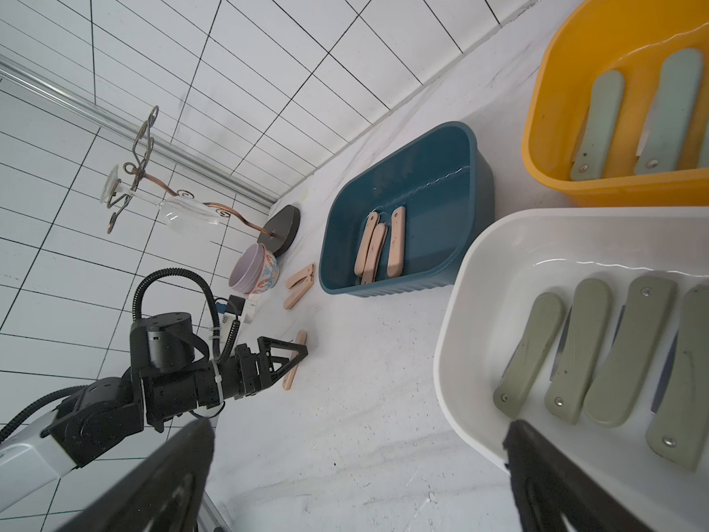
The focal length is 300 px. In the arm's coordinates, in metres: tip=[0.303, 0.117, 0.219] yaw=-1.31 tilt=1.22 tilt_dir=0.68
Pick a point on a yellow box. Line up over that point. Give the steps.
Yellow box: at (625, 36)
Where the gripper would land: (568, 455)
Offset right in the picture: about 0.143 m
Offset up in the picture: about 0.273 m
Picture right, in the arm's axes = (cos(yaw), sin(yaw)) = (cos(-1.31), sin(-1.31)) = (0.258, -0.966)
Picture up, in the arm's axes = (-sin(yaw), cos(yaw)) = (0.966, 0.258)
Move = offset right * picture right + offset up * picture up = 0.143 * (0.258, -0.966) + 0.273 * (0.966, 0.258) = (0.301, -0.068) m
Target = tip + move = (0.303, 0.117) + (0.301, -0.068) = (0.604, 0.049) m
Distance to move = sqrt(0.301^2 + (-0.068)^2) = 0.309 m
Lined up already (within 0.02 m)? 0.309 >= 0.02, so no
